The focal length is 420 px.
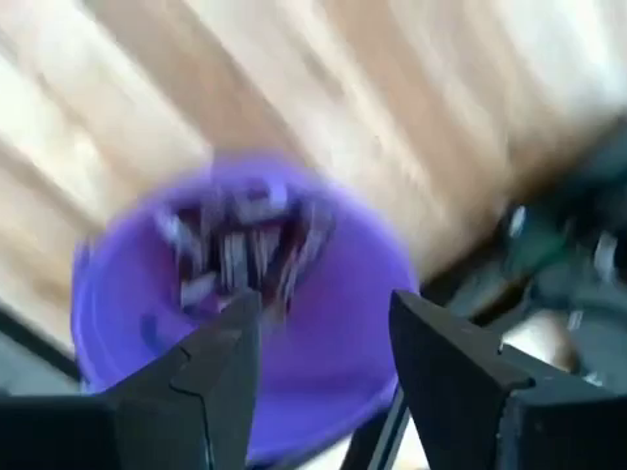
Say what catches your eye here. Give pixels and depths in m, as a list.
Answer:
- purple basket (127, 325): 0.205 m

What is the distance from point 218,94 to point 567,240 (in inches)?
9.66

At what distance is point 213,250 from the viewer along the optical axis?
258 mm

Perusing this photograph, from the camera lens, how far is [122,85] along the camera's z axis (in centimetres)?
23.6

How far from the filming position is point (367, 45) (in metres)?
0.250

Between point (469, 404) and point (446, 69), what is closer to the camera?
point (469, 404)

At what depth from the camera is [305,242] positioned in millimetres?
265

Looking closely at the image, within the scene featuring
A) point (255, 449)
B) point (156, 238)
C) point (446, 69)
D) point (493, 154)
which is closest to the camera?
point (255, 449)

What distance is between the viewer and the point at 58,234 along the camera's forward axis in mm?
264

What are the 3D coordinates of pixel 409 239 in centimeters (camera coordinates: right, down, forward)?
(6.9, 0.3, 30.9)

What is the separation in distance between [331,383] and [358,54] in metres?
0.189

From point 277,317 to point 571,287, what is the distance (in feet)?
0.678

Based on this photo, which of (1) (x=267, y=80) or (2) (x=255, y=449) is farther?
(1) (x=267, y=80)

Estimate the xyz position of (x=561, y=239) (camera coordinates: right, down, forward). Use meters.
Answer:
(0.165, 0.003, 0.290)

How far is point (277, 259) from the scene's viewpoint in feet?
0.880

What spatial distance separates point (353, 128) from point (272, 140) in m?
0.052

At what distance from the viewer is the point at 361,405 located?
21.0 cm

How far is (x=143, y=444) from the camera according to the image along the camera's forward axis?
39 millimetres
